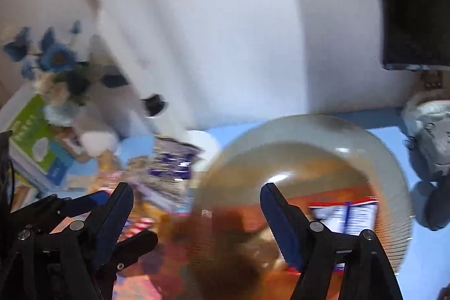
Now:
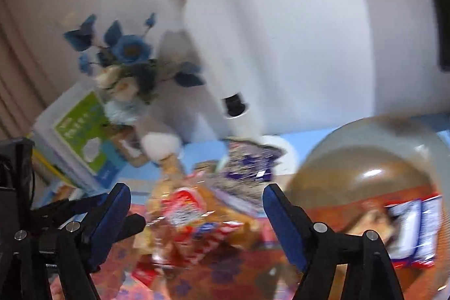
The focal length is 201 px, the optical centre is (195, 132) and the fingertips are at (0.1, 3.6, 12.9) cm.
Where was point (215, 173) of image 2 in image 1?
[143, 169]
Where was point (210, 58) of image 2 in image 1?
[122, 63]
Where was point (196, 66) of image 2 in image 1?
[117, 69]
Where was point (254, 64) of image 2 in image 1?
[174, 63]
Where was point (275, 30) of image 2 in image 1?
[192, 28]
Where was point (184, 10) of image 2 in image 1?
[97, 19]
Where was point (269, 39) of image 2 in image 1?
[188, 37]
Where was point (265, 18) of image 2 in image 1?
[183, 17]
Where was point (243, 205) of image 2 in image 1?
[163, 201]
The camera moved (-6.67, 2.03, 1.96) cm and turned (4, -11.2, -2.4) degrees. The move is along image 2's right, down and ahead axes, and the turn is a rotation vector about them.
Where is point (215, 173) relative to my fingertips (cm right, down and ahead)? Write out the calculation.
Match in image 1: (143, 169)
Lens distortion: too large to triangulate
Estimated depth ~ 35.6 cm
Right of the camera ~ 3.7 cm
Down from the camera ~ 7.5 cm
From the fingertips = (right, down, depth) - fingertips = (3.7, 7.5, 35.6) - (0.1, 3.6, 12.9) = (3.6, 3.9, 22.7) cm
Between the fingers? no
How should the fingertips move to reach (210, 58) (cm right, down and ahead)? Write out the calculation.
Match in image 1: (122, 63)
Lens distortion: too large to triangulate
Estimated depth ~ 27.0 cm
Right of the camera ~ 2.2 cm
Down from the camera ~ -10.5 cm
From the fingertips = (right, down, depth) - fingertips = (2.2, -10.5, 27.0) - (0.1, 3.6, 12.9) = (2.1, -14.1, 14.1) cm
Between the fingers? no
